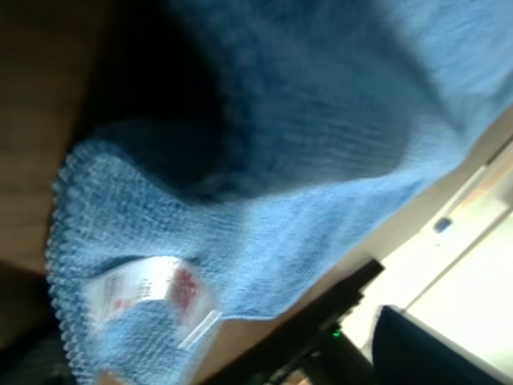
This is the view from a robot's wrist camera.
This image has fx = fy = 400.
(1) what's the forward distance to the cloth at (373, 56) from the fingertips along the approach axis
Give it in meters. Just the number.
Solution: 0.029
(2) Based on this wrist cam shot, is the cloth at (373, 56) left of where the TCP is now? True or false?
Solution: False
